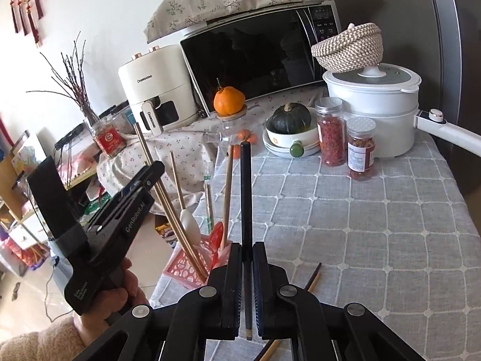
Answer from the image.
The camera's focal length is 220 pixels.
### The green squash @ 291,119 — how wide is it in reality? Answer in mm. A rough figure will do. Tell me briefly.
Approximately 99 mm.

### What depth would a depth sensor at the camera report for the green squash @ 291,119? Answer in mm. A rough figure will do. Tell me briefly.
Somewhere near 484 mm.

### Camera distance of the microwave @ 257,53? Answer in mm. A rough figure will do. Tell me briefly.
Maybe 512 mm.

